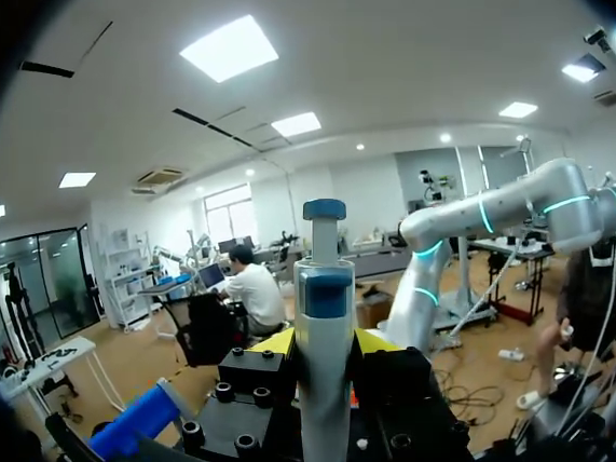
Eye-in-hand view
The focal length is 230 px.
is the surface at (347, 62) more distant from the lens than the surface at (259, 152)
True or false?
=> False.
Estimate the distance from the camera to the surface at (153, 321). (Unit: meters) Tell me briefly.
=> The camera is 2.78 m from the surface at (153, 321).
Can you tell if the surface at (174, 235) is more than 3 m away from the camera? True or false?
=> True.
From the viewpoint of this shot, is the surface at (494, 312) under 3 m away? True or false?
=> True.
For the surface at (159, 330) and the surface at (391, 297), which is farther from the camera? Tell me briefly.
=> It would be the surface at (159, 330).
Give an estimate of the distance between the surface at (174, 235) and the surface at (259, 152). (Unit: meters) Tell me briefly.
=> About 3.19 m, straight-line.
